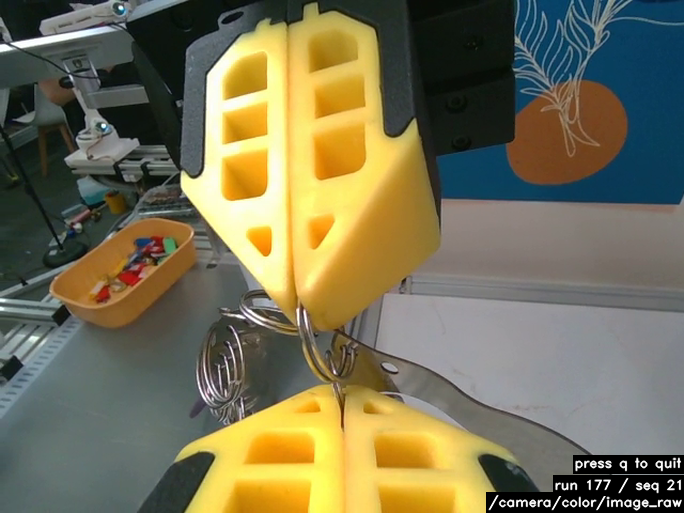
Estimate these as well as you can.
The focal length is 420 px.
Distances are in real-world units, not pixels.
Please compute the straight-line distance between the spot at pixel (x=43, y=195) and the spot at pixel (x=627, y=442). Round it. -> ~350 centimetres
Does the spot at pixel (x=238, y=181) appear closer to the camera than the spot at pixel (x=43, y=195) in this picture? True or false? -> true
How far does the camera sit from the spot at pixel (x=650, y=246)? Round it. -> ~70 centimetres
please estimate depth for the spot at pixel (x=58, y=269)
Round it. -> ~221 centimetres
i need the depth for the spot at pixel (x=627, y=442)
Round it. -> ~49 centimetres
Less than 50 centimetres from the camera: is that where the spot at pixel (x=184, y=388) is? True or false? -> false
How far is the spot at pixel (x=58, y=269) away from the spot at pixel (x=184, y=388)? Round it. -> ~205 centimetres
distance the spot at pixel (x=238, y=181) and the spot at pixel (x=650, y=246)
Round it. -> ~81 centimetres
